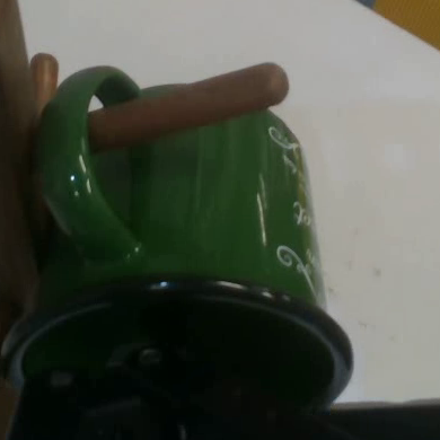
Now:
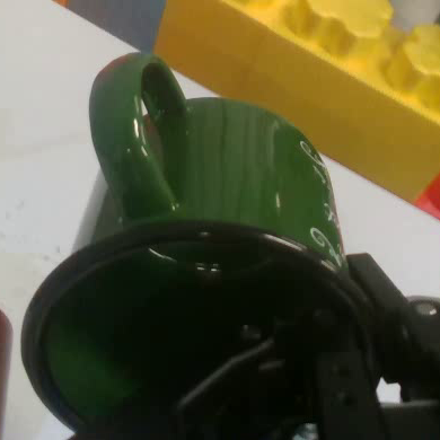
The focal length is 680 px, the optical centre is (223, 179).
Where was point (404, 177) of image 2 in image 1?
out of view
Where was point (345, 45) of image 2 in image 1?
out of view
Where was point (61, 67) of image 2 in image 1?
[296, 29]
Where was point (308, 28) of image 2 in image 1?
out of view
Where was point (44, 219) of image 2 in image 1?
hidden
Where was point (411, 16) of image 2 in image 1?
out of view
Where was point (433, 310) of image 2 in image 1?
on the gripper
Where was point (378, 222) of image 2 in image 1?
out of view
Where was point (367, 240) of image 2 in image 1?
out of view
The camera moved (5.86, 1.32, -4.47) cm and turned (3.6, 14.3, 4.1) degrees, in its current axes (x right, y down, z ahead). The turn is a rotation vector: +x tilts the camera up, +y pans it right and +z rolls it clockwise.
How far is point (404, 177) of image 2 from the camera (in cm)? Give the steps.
Same point in image 1: out of view, so can't triangulate
Estimated depth: about 107.2 cm
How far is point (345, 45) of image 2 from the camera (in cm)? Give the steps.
Same point in image 1: out of view, so can't triangulate
Estimated depth: about 100.1 cm
